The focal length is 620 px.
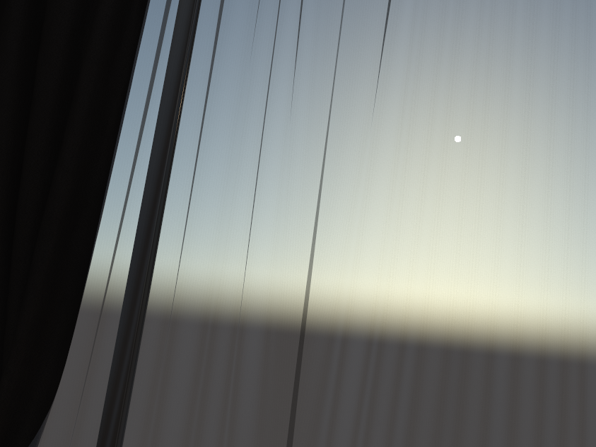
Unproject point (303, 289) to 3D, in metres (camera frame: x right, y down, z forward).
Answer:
(0.02, 0.21, 2.02)

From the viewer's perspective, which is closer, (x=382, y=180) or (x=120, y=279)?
(x=382, y=180)

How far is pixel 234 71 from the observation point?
2311mm

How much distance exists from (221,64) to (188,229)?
23.9 inches

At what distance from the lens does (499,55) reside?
77.4 inches

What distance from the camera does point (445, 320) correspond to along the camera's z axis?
1.85m

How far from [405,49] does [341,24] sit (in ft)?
0.84

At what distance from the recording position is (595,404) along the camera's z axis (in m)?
1.63

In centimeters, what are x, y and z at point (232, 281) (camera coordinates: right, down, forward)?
(-22, 19, 213)

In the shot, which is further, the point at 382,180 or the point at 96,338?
the point at 96,338

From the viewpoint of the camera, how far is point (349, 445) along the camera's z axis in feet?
6.18

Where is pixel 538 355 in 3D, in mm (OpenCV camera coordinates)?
(698, 386, 1748)

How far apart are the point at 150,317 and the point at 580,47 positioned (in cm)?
167

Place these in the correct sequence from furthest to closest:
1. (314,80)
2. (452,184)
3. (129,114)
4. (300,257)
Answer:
(129,114), (314,80), (300,257), (452,184)

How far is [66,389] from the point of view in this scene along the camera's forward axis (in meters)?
2.25

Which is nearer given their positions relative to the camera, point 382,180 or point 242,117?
point 382,180

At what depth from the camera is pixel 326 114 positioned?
83.3 inches

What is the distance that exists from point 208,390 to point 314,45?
1226mm

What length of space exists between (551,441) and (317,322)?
0.77 metres

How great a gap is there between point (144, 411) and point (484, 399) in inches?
44.1

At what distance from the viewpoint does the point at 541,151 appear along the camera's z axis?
185cm

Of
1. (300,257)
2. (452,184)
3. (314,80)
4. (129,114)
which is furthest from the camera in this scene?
(129,114)

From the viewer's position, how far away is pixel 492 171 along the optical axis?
1897mm
